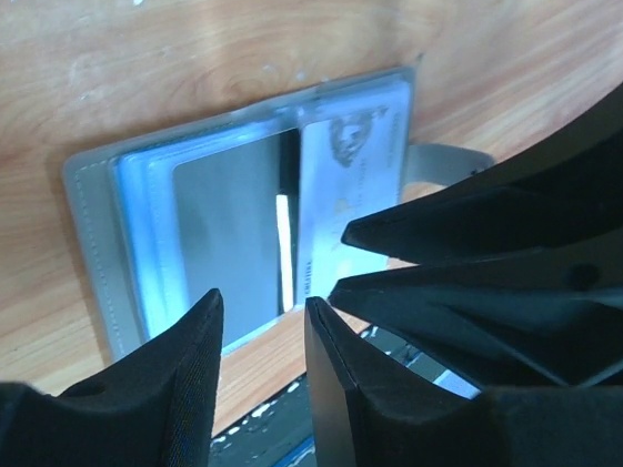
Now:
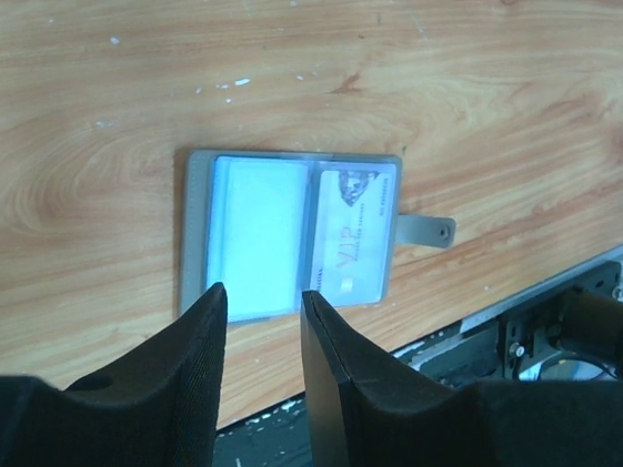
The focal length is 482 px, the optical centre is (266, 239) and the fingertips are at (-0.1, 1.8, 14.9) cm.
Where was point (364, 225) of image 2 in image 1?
[367, 187]
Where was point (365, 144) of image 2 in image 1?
[369, 57]
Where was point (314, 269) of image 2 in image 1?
[301, 262]
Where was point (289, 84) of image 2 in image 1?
out of view
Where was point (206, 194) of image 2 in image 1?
[113, 211]
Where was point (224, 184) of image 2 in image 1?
[143, 192]
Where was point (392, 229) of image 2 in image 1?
[402, 173]
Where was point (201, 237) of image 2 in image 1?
[119, 260]
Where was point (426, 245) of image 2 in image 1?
[443, 185]
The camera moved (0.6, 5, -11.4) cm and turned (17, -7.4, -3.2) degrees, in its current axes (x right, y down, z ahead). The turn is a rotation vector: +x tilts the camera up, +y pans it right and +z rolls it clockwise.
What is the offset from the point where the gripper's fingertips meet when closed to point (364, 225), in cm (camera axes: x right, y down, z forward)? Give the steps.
In image 1: (367, 187)
Lens distortion: small
Corrected for the turn = (367, 187) rotated by (-17, 7.4, 3.2) degrees = (435, 340)
Disparity in y = 340 - 225 = 115 px
Pixels from centre = 340 - 239 = 101 px
Depth = (focal length * move down - pixels from centre * move ahead) / disparity = (482 * 5 - 101 * (-11.4)) / 115 = (2410 - (-1151.4)) / 115 = 3561.4 / 115 = 31.0 cm
Right of the camera = (x - centre x) * depth / focal length = (364 - 266) * 31.0 / 482 = 6.3 cm
Down from the camera = (y - centre y) * depth / focal length = (225 - 239) * 31.0 / 482 = -0.9 cm
Offset = (right, down, depth) - fingertips = (6.3, -0.9, 31.0) - (-0.1, 1.8, 14.9) = (6.4, -2.7, 16.1) cm
If I closed now, would that point be between the fingertips? no
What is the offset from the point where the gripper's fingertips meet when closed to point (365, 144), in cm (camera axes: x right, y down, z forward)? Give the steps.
In image 1: (369, 57)
Lens distortion: small
Corrected for the turn = (369, 57) rotated by (-17, 7.4, 3.2) degrees = (434, 212)
Disparity in x = 434 - 365 = 69 px
Pixels from centre = 434 - 266 = 168 px
Depth = (focal length * move right - pixels from centre * move ahead) / disparity = (482 * 0.6 - 168 * (-11.4)) / 69 = (289.2 - (-1915.2)) / 69 = 2204.4 / 69 = 31.9 cm
Right of the camera = (x - centre x) * depth / focal length = (365 - 266) * 31.9 / 482 = 6.6 cm
Down from the camera = (y - centre y) * depth / focal length = (144 - 239) * 31.9 / 482 = -6.3 cm
Offset = (right, down, depth) - fingertips = (6.6, -6.3, 31.9) - (-0.1, 1.8, 14.9) = (6.7, -8.1, 17.0) cm
If I closed now, would that point be between the fingertips? no
